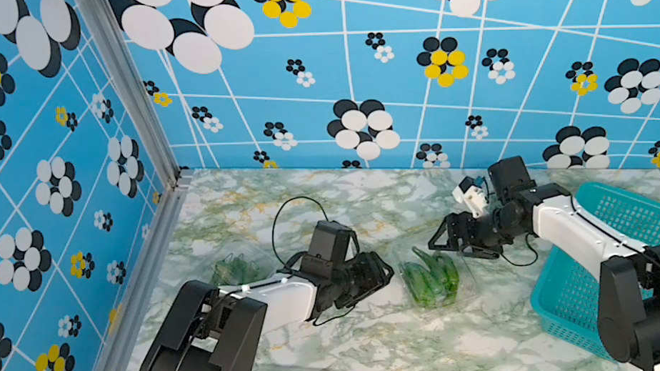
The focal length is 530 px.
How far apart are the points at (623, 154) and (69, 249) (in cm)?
116.2
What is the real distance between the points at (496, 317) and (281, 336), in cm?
40.1
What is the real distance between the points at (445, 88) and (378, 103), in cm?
14.5
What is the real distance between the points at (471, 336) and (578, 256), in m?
0.333
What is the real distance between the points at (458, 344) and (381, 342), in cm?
14.0
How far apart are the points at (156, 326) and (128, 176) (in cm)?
32.6
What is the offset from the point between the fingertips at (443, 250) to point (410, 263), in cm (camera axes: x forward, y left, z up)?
2.3, 6.2, -2.7
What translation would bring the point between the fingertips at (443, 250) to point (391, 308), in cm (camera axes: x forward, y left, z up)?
-0.7, 9.9, -11.0
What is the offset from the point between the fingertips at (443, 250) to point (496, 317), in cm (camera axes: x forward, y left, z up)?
-2.1, -9.8, -12.4
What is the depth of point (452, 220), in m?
0.932
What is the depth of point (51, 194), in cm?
85.1
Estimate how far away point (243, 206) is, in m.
1.165
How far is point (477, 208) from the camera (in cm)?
96.0
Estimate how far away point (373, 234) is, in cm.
111.9
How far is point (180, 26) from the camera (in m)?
1.012
